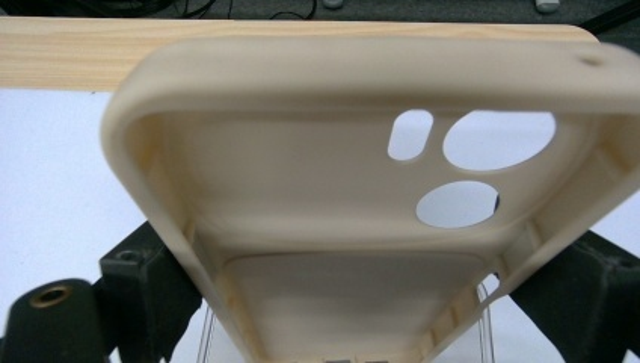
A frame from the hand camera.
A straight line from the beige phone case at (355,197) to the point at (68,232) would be 0.23 m long.
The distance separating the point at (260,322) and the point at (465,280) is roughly 0.07 m.
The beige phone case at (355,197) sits 0.07 m from the camera.
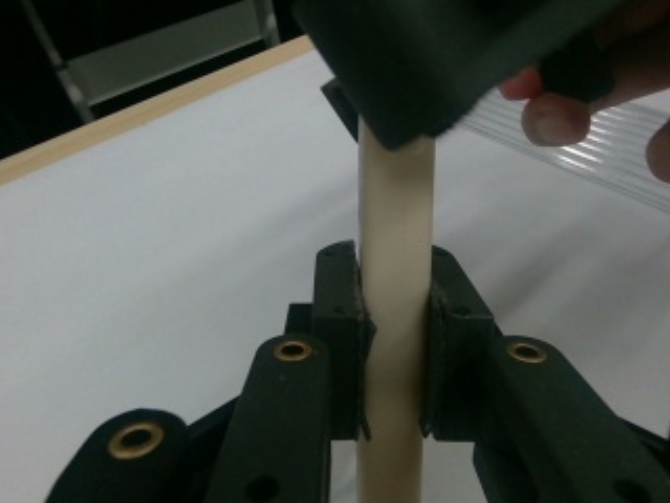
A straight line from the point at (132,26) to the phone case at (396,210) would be 1.97 m long.
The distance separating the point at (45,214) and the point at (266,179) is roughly 0.15 m.
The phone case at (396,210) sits 0.08 m from the camera.
